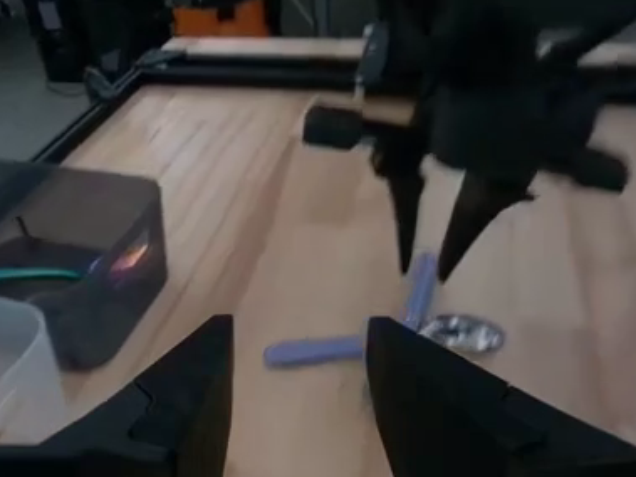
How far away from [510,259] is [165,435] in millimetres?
429

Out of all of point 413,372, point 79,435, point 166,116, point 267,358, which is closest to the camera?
point 79,435

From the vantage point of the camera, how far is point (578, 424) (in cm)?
6.8

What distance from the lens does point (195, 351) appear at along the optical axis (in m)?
0.084

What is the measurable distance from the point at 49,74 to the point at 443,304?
3120 millimetres

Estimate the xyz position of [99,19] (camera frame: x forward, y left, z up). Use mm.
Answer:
(2669, 1108, 1112)

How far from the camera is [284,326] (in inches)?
15.66

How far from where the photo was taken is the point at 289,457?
31.8cm

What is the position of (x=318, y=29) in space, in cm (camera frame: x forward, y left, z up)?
(303.1, 0.9, 114.8)

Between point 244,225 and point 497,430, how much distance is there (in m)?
0.440

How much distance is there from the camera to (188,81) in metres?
0.742

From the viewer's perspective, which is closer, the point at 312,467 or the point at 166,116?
the point at 312,467

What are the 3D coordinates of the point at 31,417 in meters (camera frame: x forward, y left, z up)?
(0.298, 0.168, -0.105)

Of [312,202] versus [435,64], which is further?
[312,202]

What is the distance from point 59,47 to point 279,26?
118.6 centimetres

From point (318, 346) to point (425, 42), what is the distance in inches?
8.06

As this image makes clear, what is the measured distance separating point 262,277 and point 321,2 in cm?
290.0

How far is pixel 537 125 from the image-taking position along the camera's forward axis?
0.857ft

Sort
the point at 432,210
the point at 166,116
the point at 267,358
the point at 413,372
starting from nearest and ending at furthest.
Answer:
1. the point at 413,372
2. the point at 267,358
3. the point at 432,210
4. the point at 166,116

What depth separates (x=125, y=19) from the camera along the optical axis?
8.721 ft

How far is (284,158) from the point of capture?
583 mm

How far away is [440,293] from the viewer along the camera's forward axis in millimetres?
423

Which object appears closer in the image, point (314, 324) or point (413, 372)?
point (413, 372)
